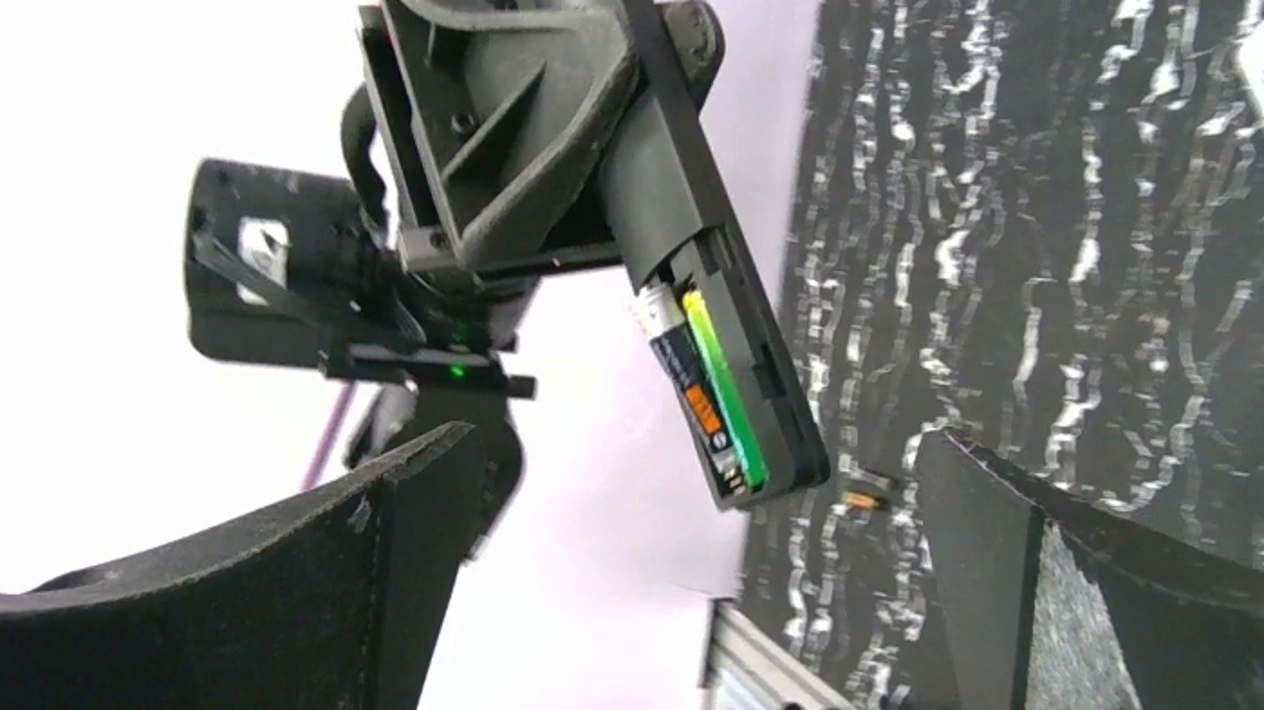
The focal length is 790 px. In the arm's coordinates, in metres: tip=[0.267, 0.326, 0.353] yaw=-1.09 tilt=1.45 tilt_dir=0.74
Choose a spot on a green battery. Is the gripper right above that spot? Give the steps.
Green battery: pixel (726, 389)
Where the gripper would land: (755, 451)
Offset right in the picture ~ -0.002 m
Offset up in the picture ~ 0.013 m
Picture right, in the arm's axes = (cos(yaw), sin(yaw)) = (cos(-1.09), sin(-1.09)) = (0.462, -0.887)
Picture up, in the arm's axes = (-sin(yaw), cos(yaw)) = (0.887, 0.462)
Move = offset right * picture right + offset up * picture up = -0.002 * (0.462, -0.887) + 0.013 * (0.887, 0.462) = (0.011, 0.008) m
New position = tip + move = (0.267, 0.326) + (0.011, 0.008) = (0.278, 0.334) m
Distance to move = sqrt(0.011**2 + 0.008**2) = 0.014 m
Lined up (within 0.02 m)? 0.014 < 0.02, so yes
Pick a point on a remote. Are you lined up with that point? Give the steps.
Remote: pixel (685, 255)
Where the gripper would land: (755, 451)
Offset right in the picture ~ 0.001 m
Offset up in the picture ~ 0.040 m
Picture right, in the arm's axes = (cos(yaw), sin(yaw)) = (cos(-1.09), sin(-1.09)) = (0.462, -0.887)
Picture up, in the arm's axes = (-sin(yaw), cos(yaw)) = (0.887, 0.462)
Move = offset right * picture right + offset up * picture up = 0.001 * (0.462, -0.887) + 0.040 * (0.887, 0.462) = (0.036, 0.018) m
New position = tip + move = (0.267, 0.326) + (0.036, 0.018) = (0.303, 0.344) m
Distance to move = sqrt(0.036**2 + 0.018**2) = 0.040 m
Lined up (within 0.02 m)? 0.040 >= 0.02, so no
